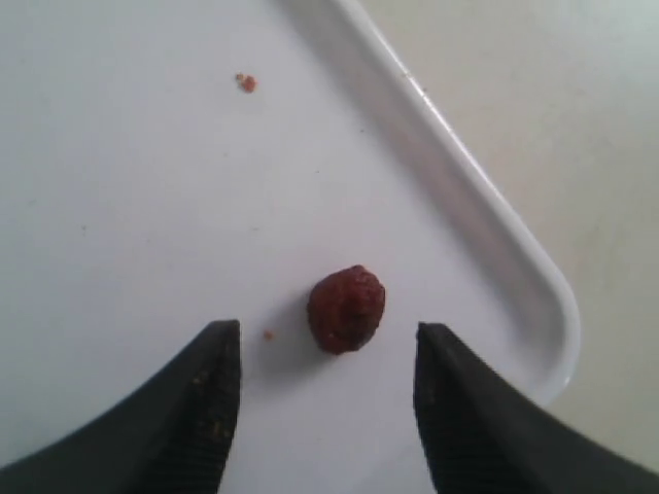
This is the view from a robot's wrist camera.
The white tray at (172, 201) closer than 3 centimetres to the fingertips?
nope
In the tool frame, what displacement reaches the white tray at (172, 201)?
left: 5.1 centimetres, up: 2.2 centimetres, forward: 5.1 centimetres
